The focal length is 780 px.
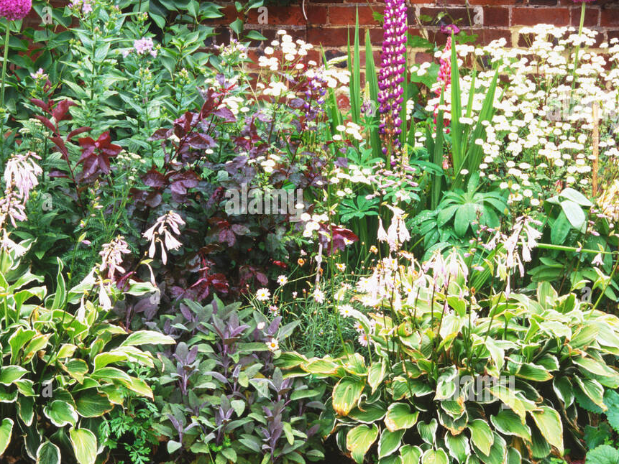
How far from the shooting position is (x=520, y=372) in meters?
3.19

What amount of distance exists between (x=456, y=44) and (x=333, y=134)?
145cm

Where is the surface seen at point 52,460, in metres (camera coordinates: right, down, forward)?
(-0.93, 0.83, 2.80)

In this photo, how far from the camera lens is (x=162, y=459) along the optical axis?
312 centimetres

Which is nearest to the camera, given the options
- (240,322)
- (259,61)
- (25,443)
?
(25,443)

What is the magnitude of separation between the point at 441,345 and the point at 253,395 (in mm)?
788

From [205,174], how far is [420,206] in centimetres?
121

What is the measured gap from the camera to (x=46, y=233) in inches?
139

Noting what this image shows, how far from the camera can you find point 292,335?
11.9ft

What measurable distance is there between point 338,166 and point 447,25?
197cm

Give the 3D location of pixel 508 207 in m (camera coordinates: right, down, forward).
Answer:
(0.97, -0.12, 3.91)

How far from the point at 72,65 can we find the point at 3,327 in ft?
4.37

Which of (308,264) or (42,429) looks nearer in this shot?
(42,429)

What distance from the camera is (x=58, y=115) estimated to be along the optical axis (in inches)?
134

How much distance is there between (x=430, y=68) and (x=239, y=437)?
120 inches

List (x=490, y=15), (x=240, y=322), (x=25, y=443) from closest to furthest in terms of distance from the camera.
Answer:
(x=25, y=443), (x=240, y=322), (x=490, y=15)

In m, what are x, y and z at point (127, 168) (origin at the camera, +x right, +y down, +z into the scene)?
(-0.84, -0.29, 3.57)

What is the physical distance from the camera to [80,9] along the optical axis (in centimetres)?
394

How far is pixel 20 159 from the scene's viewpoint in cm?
279

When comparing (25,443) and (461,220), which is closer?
(25,443)

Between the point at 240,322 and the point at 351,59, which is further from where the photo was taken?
the point at 351,59

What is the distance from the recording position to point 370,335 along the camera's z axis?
3.29 meters

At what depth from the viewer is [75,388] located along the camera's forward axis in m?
2.99
